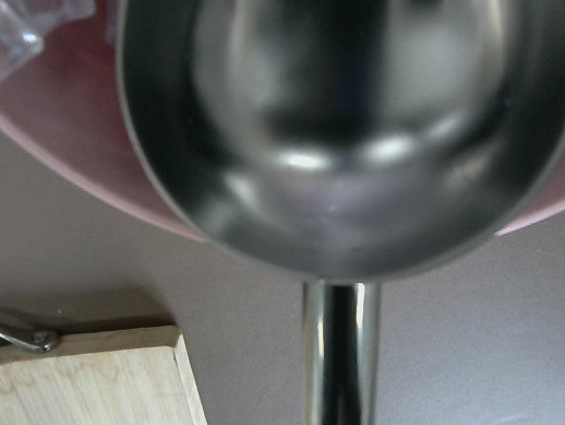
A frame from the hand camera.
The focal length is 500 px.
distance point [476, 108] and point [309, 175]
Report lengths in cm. Roughly 4.0 cm
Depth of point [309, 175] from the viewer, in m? Roughly 0.114 m
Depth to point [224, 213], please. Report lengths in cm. Roughly 10.9 cm
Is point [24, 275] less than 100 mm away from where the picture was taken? No
